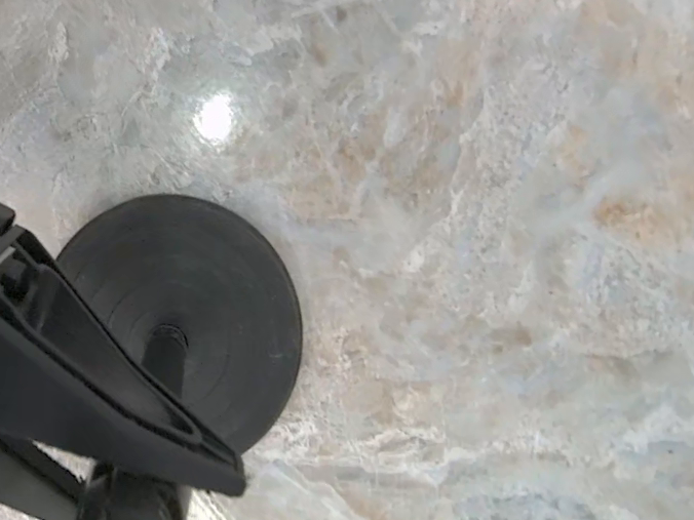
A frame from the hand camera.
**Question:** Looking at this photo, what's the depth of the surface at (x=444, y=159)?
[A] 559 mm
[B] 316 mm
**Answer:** B

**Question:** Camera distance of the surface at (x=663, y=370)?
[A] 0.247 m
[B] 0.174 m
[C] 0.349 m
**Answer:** C

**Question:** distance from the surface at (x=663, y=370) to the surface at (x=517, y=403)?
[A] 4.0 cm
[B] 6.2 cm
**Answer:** B

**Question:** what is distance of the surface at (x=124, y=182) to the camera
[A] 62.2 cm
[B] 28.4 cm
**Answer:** B

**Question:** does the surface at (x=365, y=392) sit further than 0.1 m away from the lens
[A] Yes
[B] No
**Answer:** A

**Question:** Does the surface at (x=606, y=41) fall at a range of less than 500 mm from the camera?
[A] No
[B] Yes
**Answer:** B

